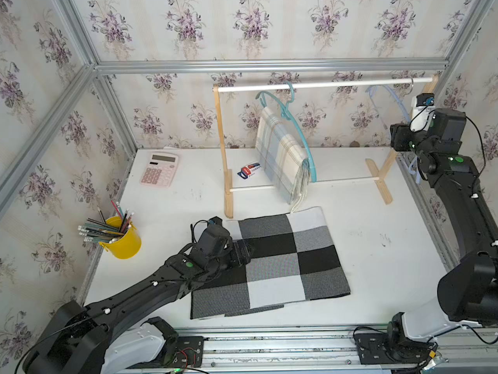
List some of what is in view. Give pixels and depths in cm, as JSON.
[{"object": "pink calculator", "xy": [160, 171], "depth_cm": 113.1}]
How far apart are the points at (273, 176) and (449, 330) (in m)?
0.625
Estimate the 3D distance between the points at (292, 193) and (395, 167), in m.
0.385
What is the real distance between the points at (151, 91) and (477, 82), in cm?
109.2
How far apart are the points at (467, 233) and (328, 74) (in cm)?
73.1
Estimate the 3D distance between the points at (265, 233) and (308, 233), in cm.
14.6
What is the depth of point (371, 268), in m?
0.915
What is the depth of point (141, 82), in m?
1.042
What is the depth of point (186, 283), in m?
0.583
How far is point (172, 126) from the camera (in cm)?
119.2
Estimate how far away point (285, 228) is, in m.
0.983
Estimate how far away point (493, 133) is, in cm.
83.8
